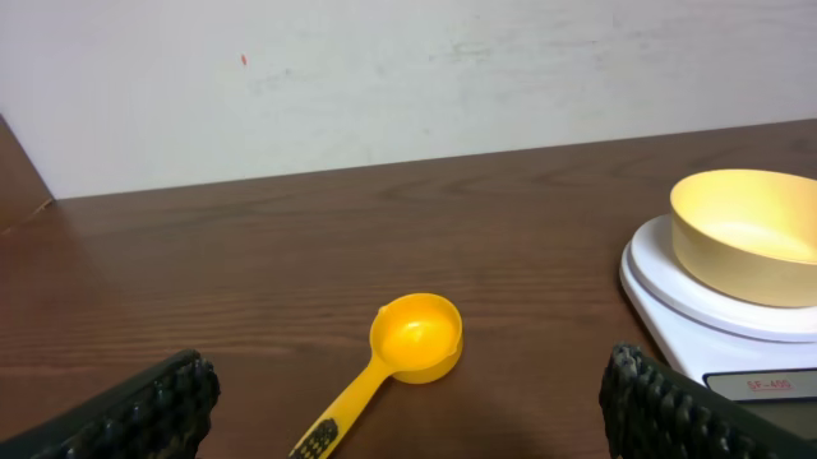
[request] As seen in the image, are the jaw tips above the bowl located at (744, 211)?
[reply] no
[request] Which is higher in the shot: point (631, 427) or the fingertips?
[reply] the fingertips
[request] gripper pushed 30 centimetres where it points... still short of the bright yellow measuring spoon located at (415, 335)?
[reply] no
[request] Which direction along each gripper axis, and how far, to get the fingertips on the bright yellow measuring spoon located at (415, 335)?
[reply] right: 0.3 centimetres, then down: 13.5 centimetres, then forward: 17.2 centimetres
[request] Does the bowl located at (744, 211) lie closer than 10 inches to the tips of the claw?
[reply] no
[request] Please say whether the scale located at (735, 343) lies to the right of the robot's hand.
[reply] yes
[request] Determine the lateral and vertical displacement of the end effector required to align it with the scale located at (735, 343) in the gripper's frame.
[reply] right: 20.0 centimetres, then down: 10.1 centimetres
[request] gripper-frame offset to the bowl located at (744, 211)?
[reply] right: 25.1 centimetres, then down: 5.1 centimetres, then forward: 21.3 centimetres
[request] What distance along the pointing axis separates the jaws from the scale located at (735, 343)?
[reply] 12.5 centimetres
